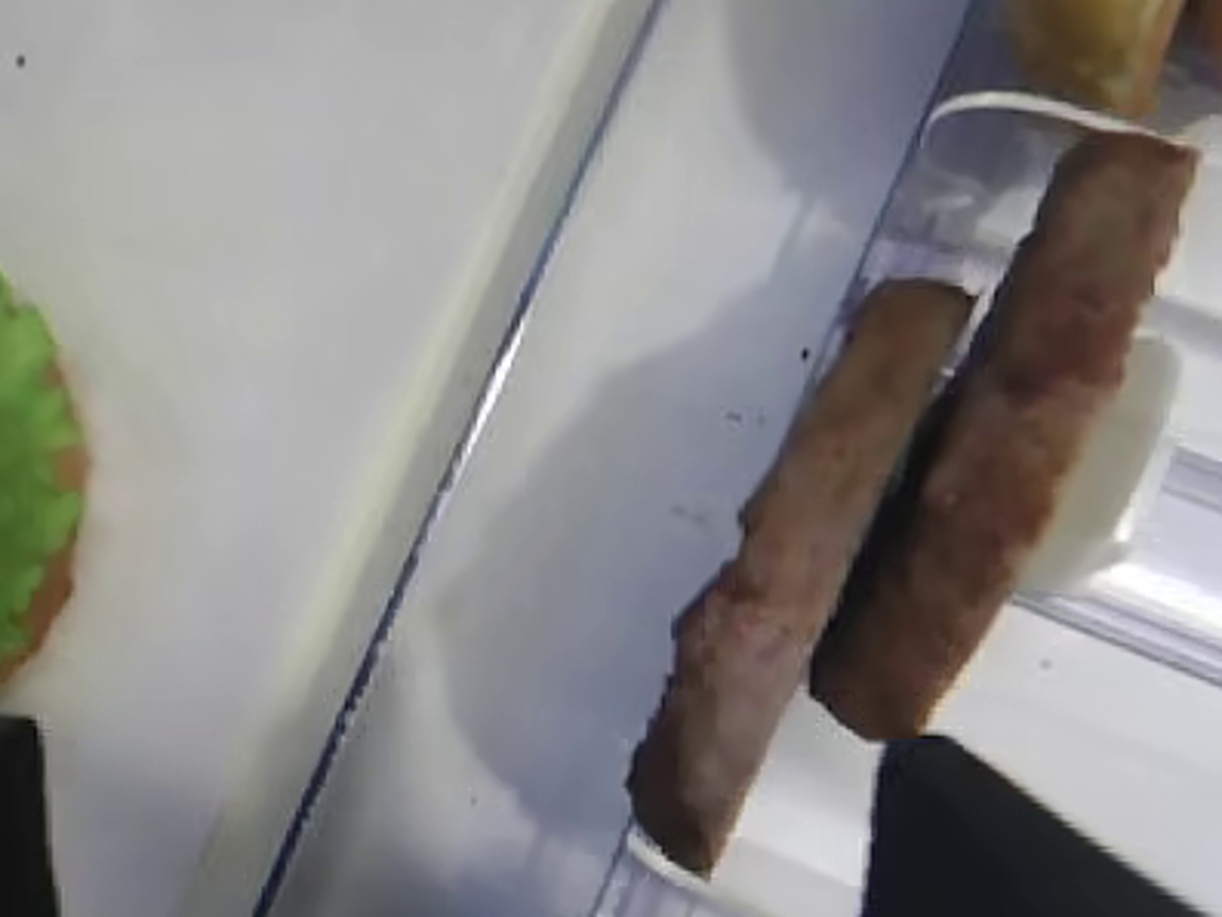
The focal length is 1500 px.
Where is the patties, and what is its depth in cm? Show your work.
Position in the image: (918, 512)
Opposite edges: (861, 734), (1156, 145)
Size in pixels = √((1156 - 861)² + (734 - 145)²) = 659 px
Physical size ≈ 8.3 cm
Distance from the camera = focal length · physical size / size in pixels = 1500 · 8.3 / 659 = 18.9 cm
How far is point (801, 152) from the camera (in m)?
0.280
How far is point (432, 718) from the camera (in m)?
0.279
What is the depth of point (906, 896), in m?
0.112
